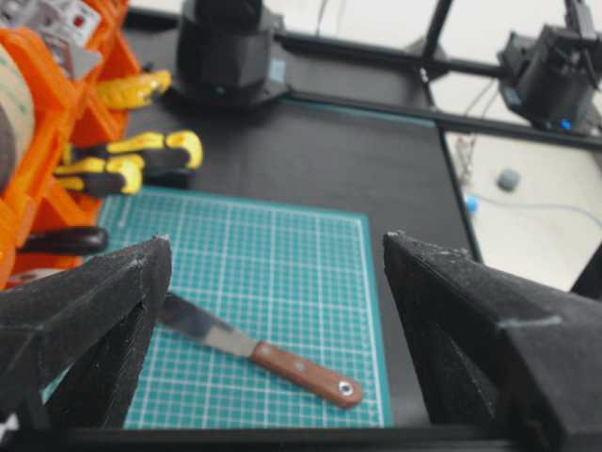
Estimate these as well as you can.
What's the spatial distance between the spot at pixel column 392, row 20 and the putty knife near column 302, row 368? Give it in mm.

2151 mm.

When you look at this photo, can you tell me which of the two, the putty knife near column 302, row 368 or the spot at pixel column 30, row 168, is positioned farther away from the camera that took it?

The putty knife near column 302, row 368.

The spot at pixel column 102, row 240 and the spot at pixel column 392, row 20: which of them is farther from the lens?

The spot at pixel column 392, row 20.

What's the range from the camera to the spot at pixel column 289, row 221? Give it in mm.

684 mm.

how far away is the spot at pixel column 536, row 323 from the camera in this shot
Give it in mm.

85 mm.

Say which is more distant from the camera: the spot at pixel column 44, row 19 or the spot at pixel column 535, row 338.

The spot at pixel column 44, row 19.

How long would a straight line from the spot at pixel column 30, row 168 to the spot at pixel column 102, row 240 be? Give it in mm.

89 mm.

